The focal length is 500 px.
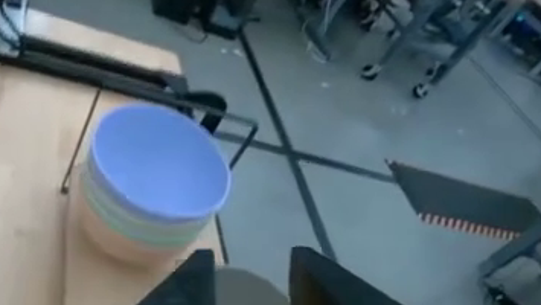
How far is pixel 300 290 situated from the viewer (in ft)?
0.31

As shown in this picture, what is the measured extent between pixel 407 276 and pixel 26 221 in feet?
7.02

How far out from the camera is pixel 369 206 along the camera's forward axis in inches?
105.80

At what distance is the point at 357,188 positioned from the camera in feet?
9.04

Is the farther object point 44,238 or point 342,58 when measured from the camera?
point 342,58

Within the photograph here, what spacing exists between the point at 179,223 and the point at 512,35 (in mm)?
7418

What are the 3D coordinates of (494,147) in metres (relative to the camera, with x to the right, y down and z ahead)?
(1.810, -0.033, 4.337)

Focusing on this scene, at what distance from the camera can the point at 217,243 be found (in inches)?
24.97

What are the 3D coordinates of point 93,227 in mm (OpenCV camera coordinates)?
(-178, 75, 471)

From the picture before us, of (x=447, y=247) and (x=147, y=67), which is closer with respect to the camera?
(x=147, y=67)

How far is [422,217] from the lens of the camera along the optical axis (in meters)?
2.90

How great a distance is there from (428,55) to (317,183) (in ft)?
9.38

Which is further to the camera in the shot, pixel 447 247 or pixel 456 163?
pixel 456 163

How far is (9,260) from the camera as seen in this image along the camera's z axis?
50.5cm

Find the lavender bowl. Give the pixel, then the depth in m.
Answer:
[157, 165], 0.499 m

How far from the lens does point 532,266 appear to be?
9.243 feet

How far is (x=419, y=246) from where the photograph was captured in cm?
265.3

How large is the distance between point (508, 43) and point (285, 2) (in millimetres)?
4033
